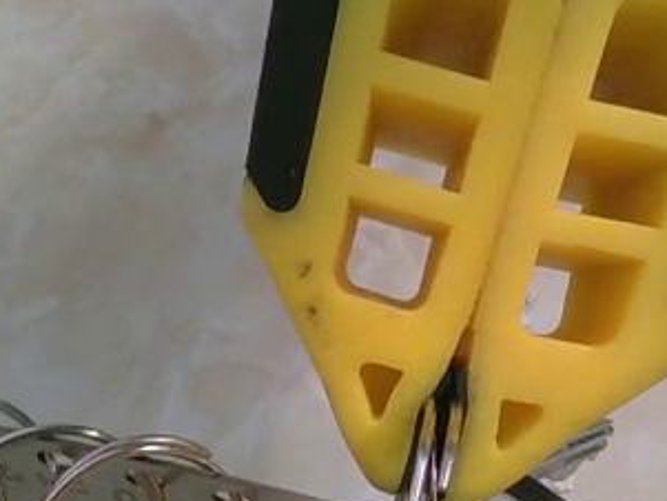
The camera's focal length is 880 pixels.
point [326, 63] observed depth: 8.4 centimeters
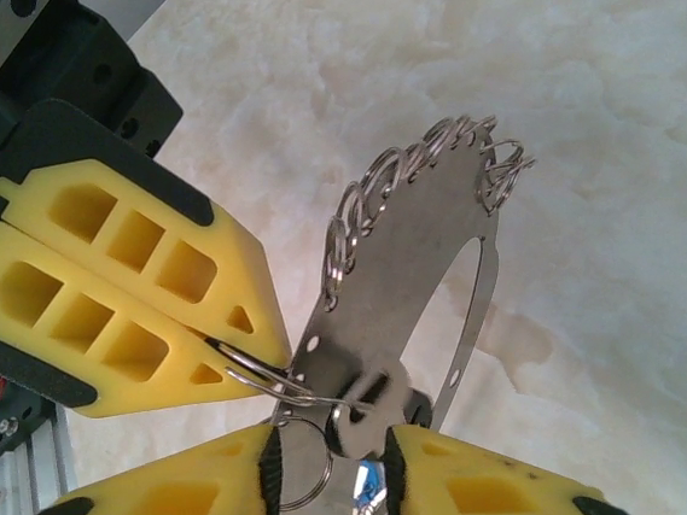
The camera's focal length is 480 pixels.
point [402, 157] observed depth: 11.1 centimeters
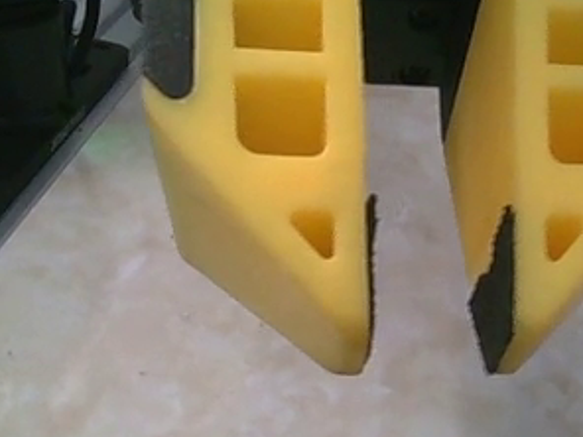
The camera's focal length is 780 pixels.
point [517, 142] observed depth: 9.2 centimeters
